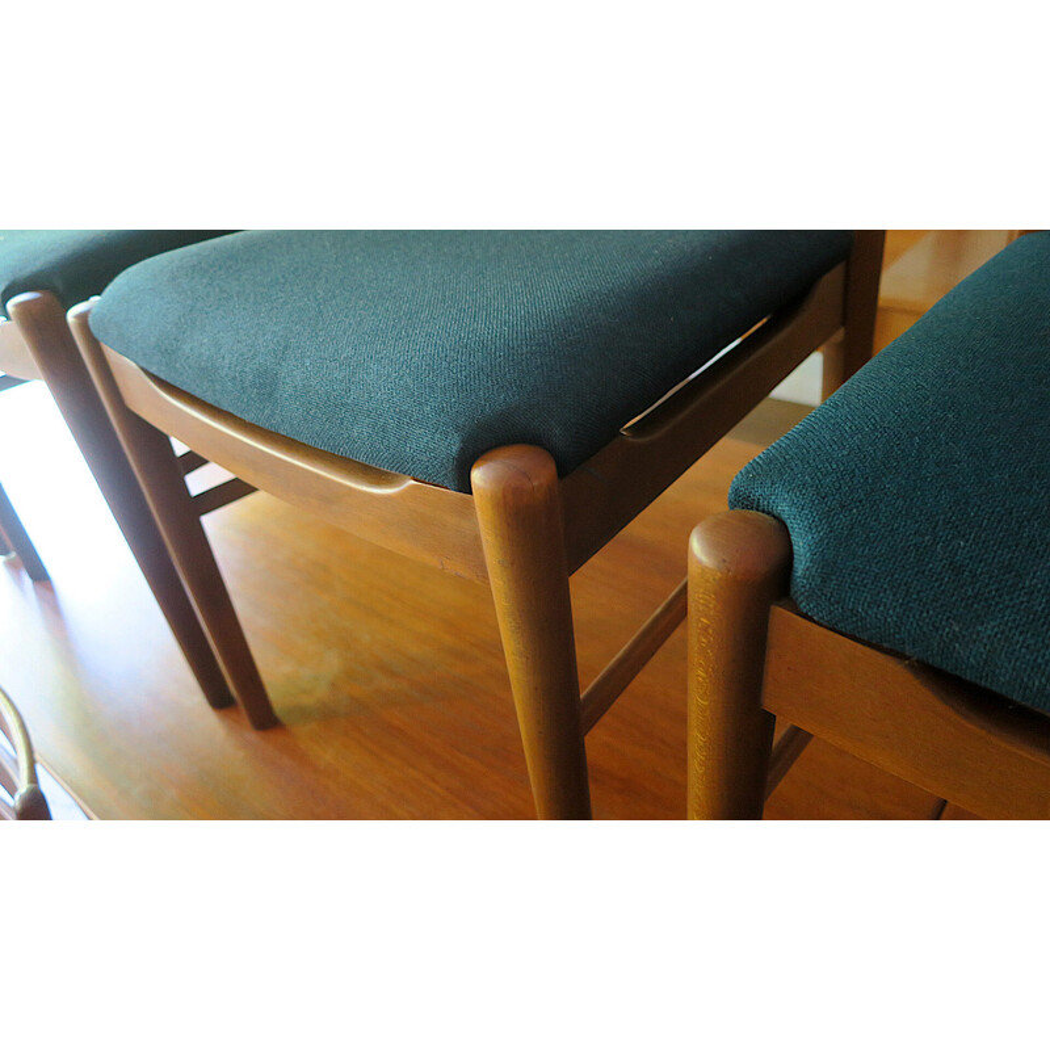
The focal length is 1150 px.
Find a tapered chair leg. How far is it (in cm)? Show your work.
Pixel: (176, 529)
Opposite edges: (78, 309), (267, 726)
Span in pixels = sqrt((267 - 78)^2 + (726 - 309)^2) = 458 px
Real span ≈ 40.8 cm
Distance from the camera = focal length * real span / span in pixels = 1150 * 40.8 / 458 = 102.4 cm
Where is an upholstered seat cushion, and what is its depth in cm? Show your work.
Pixel: (453, 331)
Opposite edges: (112, 347), (847, 252)
Span in pixels = sqrt((847 - 112)^2 + (347 - 252)^2) = 741 px
Real span ≈ 49.1 cm
Distance from the camera = focal length * real span / span in pixels = 1150 * 49.1 / 741 = 76.2 cm
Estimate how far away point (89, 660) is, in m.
1.296
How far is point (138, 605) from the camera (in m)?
1.376
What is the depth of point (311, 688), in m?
1.223
